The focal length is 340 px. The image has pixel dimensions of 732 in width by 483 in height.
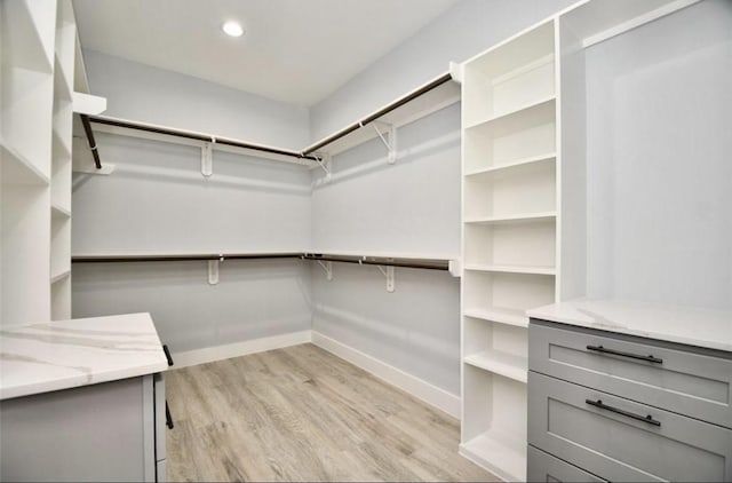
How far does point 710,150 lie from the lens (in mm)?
1282

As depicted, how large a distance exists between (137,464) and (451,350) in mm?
1784

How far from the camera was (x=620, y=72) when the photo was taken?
4.95 feet

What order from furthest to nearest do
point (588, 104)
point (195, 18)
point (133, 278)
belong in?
point (133, 278)
point (195, 18)
point (588, 104)

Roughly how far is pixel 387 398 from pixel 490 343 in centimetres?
89

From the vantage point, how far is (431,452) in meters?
1.78

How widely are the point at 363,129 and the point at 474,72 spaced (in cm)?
105

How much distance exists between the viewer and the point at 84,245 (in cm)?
261

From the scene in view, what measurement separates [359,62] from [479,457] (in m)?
2.86

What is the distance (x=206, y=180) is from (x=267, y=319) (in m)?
1.47

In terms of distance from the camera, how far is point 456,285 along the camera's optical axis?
2186 millimetres

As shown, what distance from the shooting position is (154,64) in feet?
9.37

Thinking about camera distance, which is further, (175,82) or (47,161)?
(175,82)

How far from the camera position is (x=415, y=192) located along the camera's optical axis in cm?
246

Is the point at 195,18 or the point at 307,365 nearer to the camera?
the point at 195,18

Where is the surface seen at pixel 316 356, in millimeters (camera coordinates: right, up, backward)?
(-478, -1104, -3268)

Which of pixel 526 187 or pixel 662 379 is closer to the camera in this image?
pixel 662 379

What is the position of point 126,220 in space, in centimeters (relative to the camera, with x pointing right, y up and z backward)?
(-196, 17, -278)

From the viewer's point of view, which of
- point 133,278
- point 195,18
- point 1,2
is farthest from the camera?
point 133,278

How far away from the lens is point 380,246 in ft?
9.21

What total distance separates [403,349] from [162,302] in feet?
6.81

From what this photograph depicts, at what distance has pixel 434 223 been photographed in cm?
233

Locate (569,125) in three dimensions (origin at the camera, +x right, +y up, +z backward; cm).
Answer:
(89, 51, -149)
